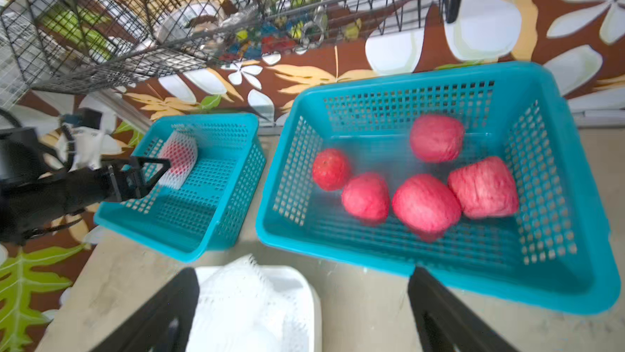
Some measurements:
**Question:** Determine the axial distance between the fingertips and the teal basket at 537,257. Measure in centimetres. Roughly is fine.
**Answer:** About 12 centimetres

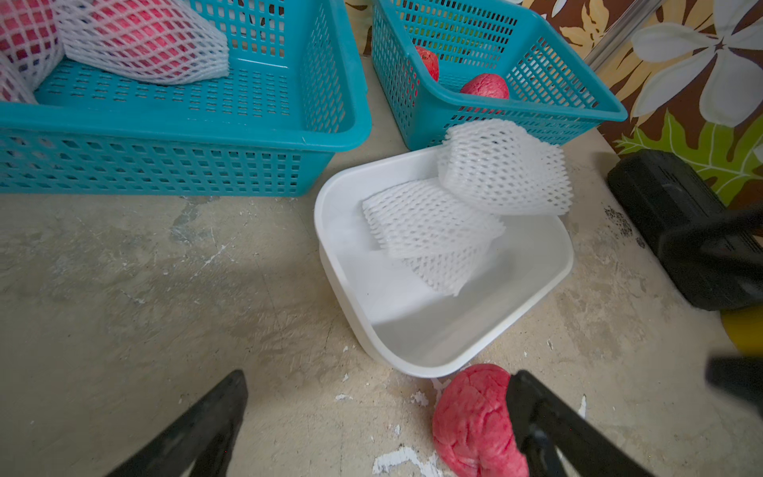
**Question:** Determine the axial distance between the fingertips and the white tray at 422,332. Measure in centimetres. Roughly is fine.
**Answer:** About 12 centimetres

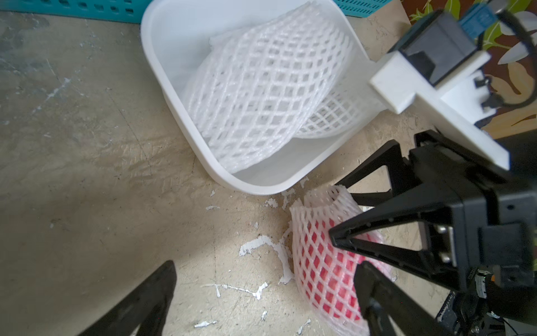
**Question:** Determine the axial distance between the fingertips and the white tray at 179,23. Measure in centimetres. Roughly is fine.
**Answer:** About 12 centimetres

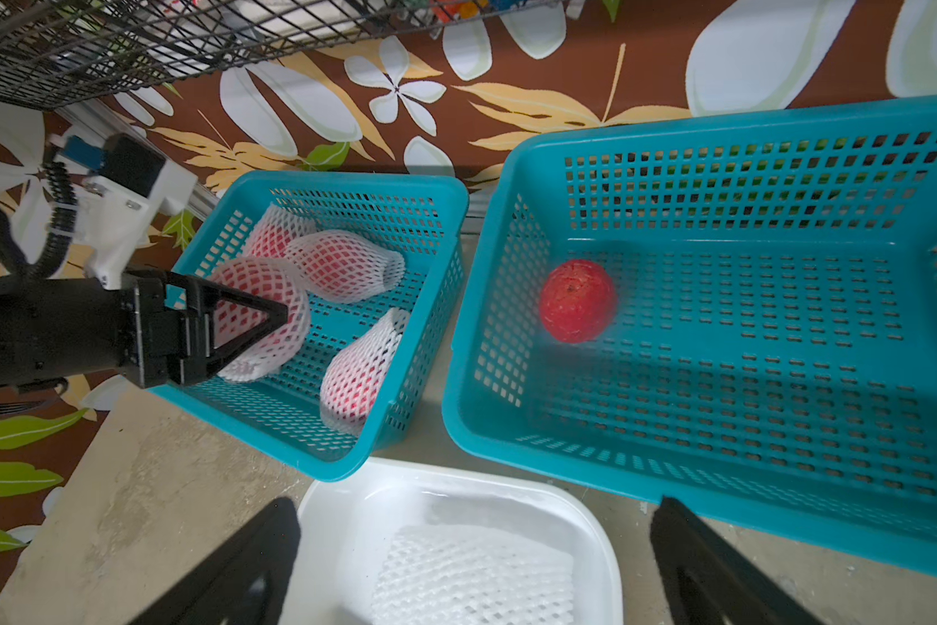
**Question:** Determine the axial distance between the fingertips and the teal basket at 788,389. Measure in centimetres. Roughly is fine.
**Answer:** About 17 centimetres

